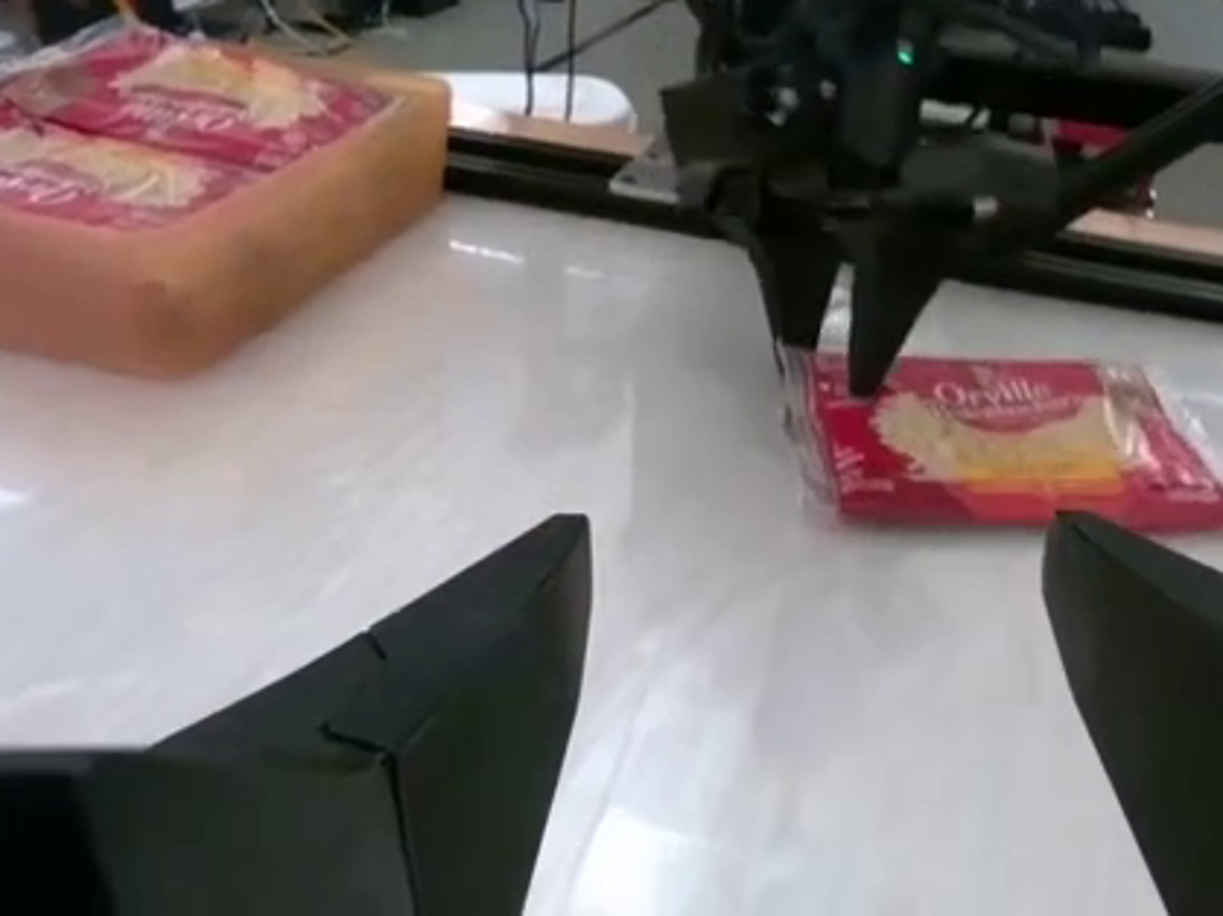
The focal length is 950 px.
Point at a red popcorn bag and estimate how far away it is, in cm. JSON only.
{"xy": [990, 444], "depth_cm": 36.7}
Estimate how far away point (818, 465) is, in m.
0.361
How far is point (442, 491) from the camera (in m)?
0.340
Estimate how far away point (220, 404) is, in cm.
37.0
